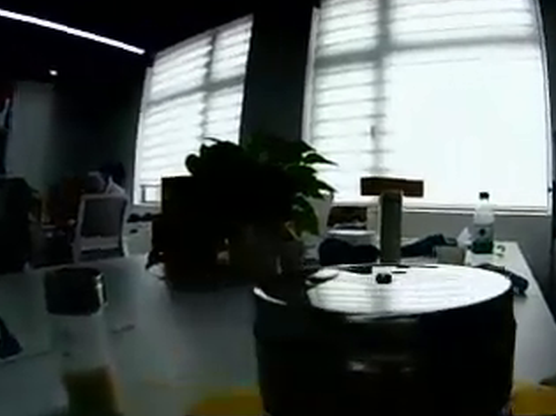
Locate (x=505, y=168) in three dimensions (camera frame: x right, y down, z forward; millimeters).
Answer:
(1380, -261, 1958)

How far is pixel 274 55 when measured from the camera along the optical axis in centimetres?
291.7

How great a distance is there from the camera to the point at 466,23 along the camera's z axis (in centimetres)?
208.6

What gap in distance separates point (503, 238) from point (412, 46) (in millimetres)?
1477

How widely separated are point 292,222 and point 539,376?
71.4cm

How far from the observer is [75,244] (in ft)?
7.241

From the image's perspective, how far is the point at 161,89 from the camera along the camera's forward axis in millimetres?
3933

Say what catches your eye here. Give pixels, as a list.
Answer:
- bottle [78, 348]

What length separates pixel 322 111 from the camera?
2.725 m

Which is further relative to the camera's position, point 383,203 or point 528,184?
point 528,184

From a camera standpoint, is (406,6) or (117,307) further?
(406,6)

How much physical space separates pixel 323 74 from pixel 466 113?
114.2cm

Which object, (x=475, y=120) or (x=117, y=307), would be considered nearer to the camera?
(x=117, y=307)

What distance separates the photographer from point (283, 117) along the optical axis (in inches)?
111.06

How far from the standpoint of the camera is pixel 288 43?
284.0 centimetres

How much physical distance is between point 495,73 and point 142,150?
11.881ft

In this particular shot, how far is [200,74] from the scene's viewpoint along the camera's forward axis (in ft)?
11.648

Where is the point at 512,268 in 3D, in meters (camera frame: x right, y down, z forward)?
(0.638, 0.171, 0.863)
